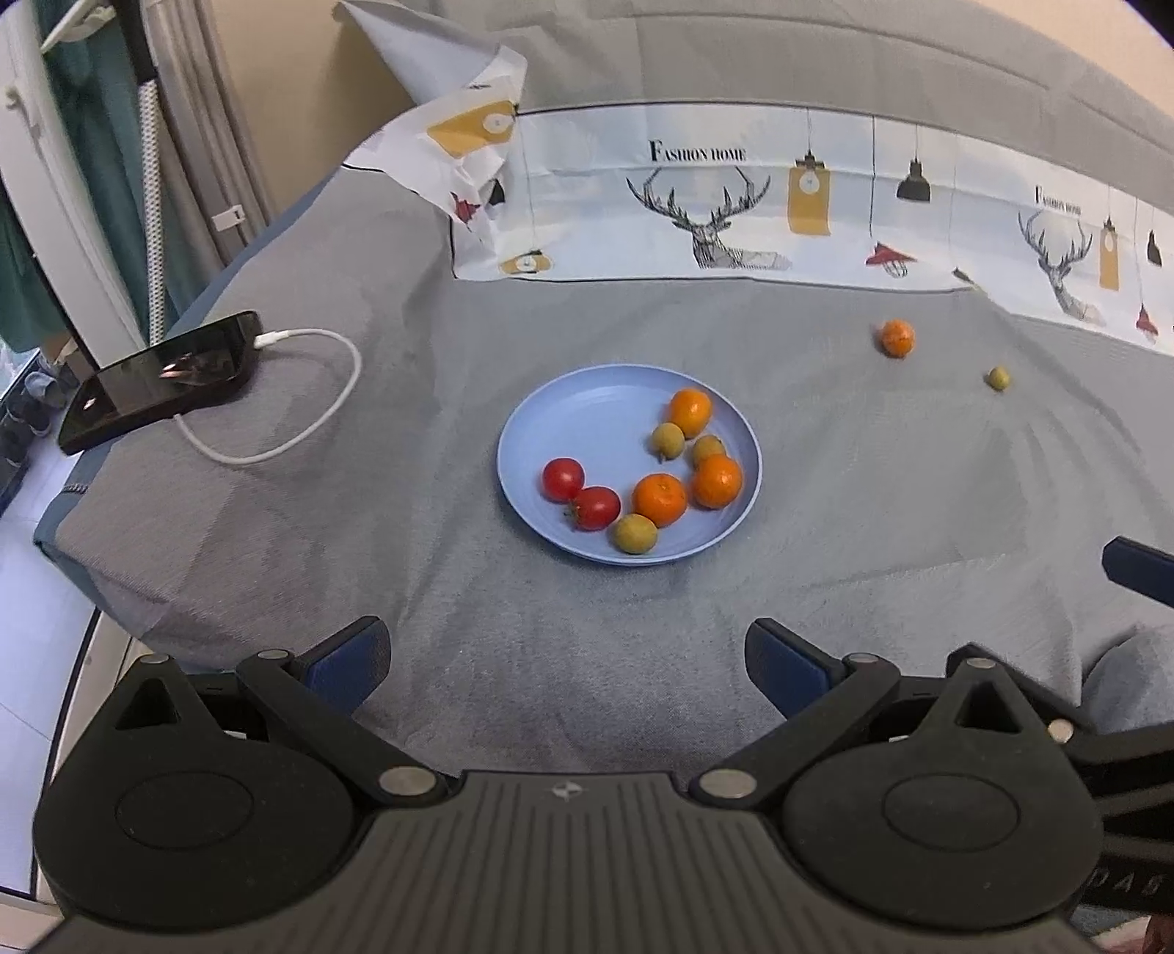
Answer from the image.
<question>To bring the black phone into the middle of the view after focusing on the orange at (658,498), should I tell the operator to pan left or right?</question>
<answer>Left</answer>
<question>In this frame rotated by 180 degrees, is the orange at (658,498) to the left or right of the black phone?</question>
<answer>Left</answer>
